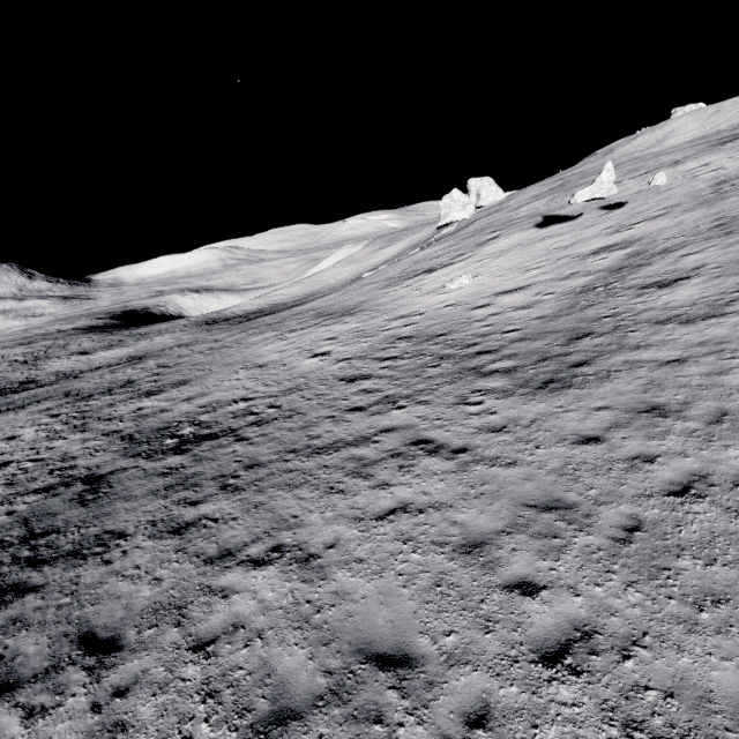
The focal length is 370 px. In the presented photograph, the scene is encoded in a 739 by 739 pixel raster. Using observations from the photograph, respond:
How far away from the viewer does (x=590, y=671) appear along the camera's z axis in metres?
4.83

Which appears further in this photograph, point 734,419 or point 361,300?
point 361,300

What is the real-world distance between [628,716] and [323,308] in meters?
35.1

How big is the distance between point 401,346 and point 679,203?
20328 mm

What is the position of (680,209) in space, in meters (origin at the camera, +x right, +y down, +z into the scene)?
(18.58, -9.55, 22.06)

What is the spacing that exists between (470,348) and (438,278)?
15.3 m

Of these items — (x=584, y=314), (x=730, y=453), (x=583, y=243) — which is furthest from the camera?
(x=583, y=243)

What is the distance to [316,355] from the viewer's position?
22.7m

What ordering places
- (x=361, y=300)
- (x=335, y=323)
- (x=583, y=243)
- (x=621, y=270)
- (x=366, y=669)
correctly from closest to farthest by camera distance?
(x=366, y=669), (x=621, y=270), (x=583, y=243), (x=335, y=323), (x=361, y=300)

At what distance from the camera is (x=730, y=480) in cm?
680

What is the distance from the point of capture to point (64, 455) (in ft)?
58.5

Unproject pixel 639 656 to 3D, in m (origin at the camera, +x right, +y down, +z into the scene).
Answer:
(3.53, 3.76, 4.84)

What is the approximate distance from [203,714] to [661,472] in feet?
29.9

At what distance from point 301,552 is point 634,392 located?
9502 mm

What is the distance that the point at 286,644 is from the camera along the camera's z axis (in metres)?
6.27

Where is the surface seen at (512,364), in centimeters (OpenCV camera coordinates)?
(526, -19, 1364)

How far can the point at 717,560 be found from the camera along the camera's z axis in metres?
5.65

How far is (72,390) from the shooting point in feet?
108

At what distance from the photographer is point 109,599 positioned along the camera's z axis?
27.2 feet

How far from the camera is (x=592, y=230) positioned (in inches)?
997

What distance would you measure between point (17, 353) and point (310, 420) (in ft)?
263

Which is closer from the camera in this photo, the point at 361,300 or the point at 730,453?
the point at 730,453

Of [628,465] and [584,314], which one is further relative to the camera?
[584,314]
